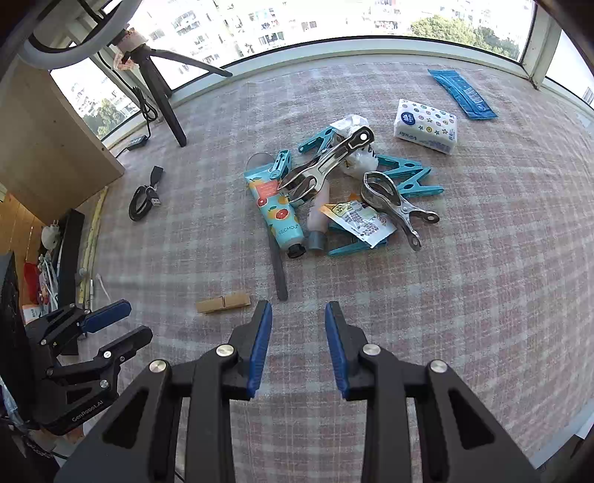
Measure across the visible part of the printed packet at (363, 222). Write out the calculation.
Actual size ≈ 5.1 cm
Opposite edges: (337, 203), (386, 238)
Size in pixels = √((386 − 337)² + (238 − 203)²) = 60 px
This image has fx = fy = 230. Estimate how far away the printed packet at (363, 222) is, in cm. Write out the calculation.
Distance from the camera = focal length × actual size ÷ size in pixels = 230 × 5.1 ÷ 60 = 19.6 cm
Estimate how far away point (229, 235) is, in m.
0.244
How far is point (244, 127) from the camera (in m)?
0.286
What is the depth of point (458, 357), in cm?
15.9
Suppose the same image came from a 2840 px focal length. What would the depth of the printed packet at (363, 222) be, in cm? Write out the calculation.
Distance from the camera = focal length × actual size ÷ size in pixels = 2840 × 5.1 ÷ 60 = 241.4 cm
